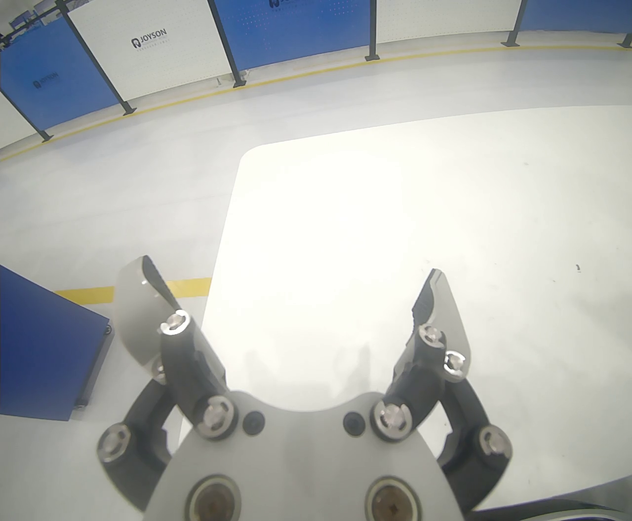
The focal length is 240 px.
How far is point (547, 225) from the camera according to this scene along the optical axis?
0.31 meters

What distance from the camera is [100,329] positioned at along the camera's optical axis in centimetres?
103.6

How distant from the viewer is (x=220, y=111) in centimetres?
230.3

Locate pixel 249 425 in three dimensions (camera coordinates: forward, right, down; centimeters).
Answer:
(6.0, -1.5, 4.3)

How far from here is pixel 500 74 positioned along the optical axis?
1.87m

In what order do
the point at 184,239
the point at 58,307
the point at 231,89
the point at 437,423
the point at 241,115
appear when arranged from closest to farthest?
the point at 437,423, the point at 58,307, the point at 184,239, the point at 241,115, the point at 231,89

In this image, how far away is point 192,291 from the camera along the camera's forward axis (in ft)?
3.83

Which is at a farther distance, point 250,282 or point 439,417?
point 250,282

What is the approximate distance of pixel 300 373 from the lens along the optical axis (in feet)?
0.85

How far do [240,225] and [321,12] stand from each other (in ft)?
9.36

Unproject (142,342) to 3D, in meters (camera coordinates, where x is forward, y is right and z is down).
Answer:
(0.081, -0.058, 0.029)

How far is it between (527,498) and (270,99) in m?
2.78

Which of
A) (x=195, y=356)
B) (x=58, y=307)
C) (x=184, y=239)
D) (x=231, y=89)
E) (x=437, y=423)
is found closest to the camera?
(x=195, y=356)

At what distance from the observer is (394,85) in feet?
6.60

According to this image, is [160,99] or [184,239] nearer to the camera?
[184,239]

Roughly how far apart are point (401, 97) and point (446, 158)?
1.92 m

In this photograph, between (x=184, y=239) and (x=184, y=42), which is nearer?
(x=184, y=239)

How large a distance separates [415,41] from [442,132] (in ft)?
9.68

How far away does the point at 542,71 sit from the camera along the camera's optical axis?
1.83 m

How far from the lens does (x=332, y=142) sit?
19.67 inches

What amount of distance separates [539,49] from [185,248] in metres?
3.82

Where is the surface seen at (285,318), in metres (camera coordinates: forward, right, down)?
(0.297, -0.027, 0.073)

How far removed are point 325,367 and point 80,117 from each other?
4.53 m
